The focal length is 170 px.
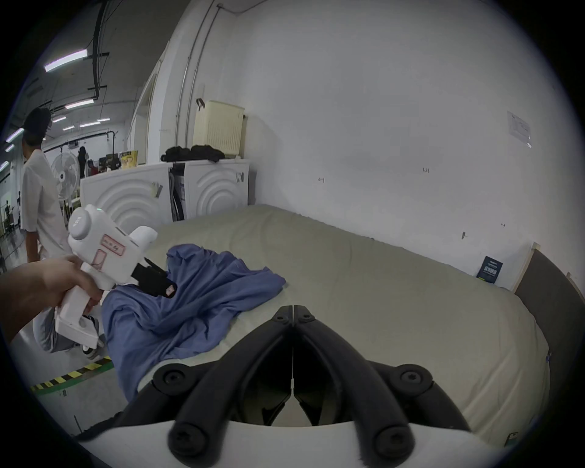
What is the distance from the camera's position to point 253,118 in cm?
131.2

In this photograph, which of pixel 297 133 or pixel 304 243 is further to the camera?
pixel 297 133

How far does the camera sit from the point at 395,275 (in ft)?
1.95

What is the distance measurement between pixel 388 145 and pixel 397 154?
0.252ft

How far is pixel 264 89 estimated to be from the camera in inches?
45.34

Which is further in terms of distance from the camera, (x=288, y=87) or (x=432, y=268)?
(x=288, y=87)

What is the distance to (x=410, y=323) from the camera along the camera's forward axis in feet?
1.21

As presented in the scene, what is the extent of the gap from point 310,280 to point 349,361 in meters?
0.49

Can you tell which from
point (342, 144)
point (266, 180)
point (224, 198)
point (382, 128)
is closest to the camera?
point (382, 128)

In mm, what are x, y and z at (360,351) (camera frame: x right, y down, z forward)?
(150, 258, 305)

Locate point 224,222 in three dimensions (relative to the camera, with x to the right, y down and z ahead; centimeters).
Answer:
(-36.9, -6.5, 89.3)

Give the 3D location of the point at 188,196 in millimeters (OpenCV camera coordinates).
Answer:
(-663, -239, 958)

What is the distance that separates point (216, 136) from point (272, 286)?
1.29 meters

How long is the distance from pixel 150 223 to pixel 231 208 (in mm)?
629

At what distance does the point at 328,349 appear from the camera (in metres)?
0.06

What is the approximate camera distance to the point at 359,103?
2.682 feet

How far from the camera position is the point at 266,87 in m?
1.14

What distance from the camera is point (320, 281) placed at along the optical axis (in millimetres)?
536

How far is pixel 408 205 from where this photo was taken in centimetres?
84.4

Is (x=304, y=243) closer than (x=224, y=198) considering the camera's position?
Yes

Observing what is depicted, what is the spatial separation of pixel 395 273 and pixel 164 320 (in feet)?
2.52

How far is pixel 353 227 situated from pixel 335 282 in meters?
0.64

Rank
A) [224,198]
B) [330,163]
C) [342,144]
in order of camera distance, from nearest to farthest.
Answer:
[342,144] < [330,163] < [224,198]
